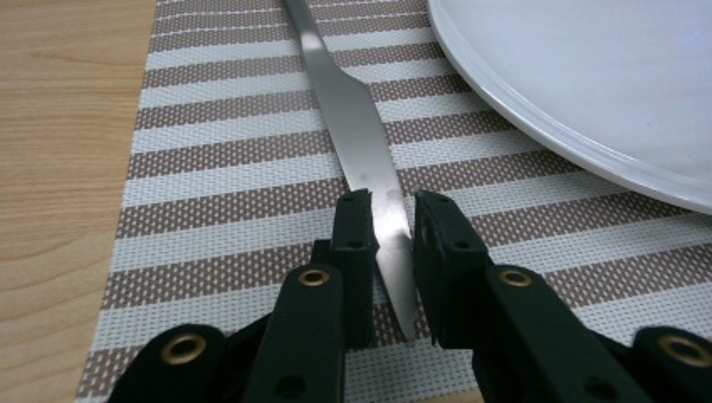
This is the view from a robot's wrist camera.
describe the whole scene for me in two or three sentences a silver knife lies on a brown and white striped placemat, next to a white plate. the placemat sits on a light wooden surface. a black gripper reaches in from the bottom, with its two fingers on either side of the knife's blade.
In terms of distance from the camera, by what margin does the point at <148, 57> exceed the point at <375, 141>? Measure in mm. 23 millimetres
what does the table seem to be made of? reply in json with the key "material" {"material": "wood"}
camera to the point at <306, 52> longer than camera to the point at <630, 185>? yes
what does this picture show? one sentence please a black gripper has its fingers around the blade of a knife on a striped placemat, beside a white plate.
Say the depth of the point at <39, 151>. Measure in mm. 129 millimetres
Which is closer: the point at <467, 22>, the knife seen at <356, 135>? the knife seen at <356, 135>
